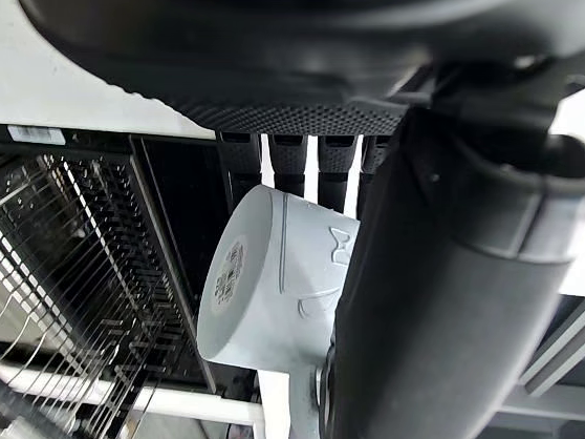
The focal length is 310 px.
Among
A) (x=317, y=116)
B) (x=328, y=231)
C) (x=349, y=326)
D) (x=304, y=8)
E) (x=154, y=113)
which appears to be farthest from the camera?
(x=154, y=113)

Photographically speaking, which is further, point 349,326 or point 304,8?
point 349,326

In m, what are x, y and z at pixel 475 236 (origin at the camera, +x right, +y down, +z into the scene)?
(0.025, 0.002, 0.041)

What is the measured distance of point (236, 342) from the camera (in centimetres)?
10.5

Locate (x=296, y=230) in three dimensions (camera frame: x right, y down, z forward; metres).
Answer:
(0.002, 0.004, 0.111)

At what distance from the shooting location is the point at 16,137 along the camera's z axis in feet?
1.14

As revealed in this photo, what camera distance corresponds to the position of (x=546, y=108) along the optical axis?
0.142 ft

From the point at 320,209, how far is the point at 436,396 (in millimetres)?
79

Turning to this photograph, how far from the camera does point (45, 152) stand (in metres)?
0.35

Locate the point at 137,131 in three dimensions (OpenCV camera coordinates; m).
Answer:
(-0.149, -0.085, 0.316)

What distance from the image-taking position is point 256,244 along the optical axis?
0.11 m

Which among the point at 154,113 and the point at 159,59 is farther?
the point at 154,113

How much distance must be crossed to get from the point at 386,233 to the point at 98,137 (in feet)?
1.19

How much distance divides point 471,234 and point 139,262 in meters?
0.53

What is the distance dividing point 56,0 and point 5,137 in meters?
0.41

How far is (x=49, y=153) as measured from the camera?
354 millimetres

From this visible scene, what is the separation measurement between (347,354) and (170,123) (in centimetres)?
29.5

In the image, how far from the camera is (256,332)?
0.10 metres

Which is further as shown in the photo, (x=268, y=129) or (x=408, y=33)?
(x=268, y=129)

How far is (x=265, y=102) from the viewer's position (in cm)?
5.9

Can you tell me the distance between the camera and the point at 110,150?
341 millimetres

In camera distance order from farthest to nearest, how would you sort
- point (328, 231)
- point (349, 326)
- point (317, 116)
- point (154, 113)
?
1. point (154, 113)
2. point (328, 231)
3. point (317, 116)
4. point (349, 326)

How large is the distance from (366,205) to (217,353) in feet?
0.26
